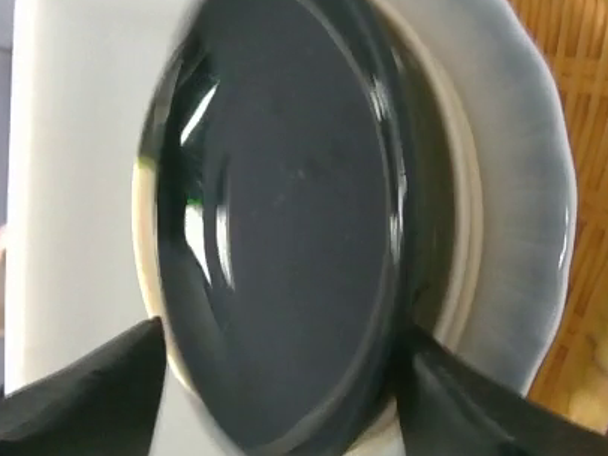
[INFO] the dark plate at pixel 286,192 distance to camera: 6 in
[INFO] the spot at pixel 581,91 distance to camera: 6 in
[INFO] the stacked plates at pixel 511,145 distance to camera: 5 in
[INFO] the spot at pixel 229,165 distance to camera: 7 in
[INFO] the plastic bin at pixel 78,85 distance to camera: 12 in
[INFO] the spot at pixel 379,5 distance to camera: 6 in
